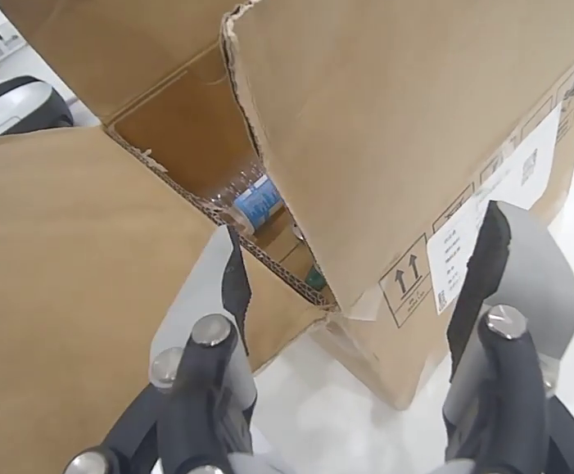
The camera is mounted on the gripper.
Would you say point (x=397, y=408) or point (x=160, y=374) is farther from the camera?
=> Point (x=397, y=408).
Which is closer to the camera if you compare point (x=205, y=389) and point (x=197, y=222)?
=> Point (x=205, y=389).
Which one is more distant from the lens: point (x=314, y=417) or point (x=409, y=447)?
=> Point (x=314, y=417).
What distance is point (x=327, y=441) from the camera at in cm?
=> Approx. 28.2 cm.
